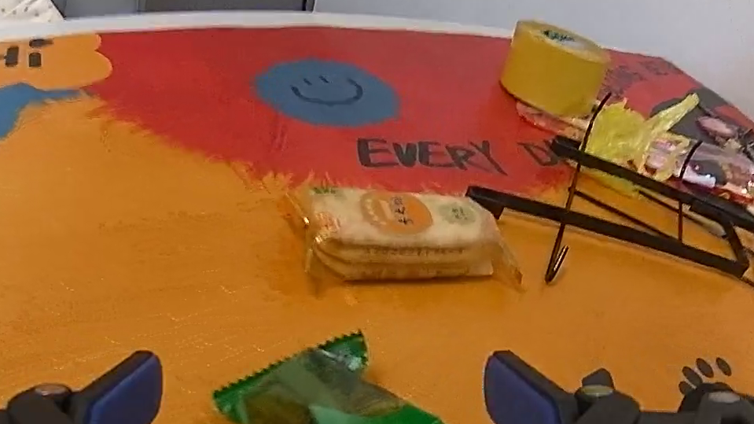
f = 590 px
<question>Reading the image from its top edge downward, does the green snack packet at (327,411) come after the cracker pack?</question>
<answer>Yes</answer>
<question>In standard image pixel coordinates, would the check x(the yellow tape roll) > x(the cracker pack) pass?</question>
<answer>Yes</answer>
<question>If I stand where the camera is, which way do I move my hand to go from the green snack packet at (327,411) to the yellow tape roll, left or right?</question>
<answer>Right</answer>
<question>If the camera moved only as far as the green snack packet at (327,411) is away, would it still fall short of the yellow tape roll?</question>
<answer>Yes</answer>
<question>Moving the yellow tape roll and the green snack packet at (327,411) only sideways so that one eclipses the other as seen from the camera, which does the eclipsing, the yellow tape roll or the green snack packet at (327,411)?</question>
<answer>The green snack packet</answer>
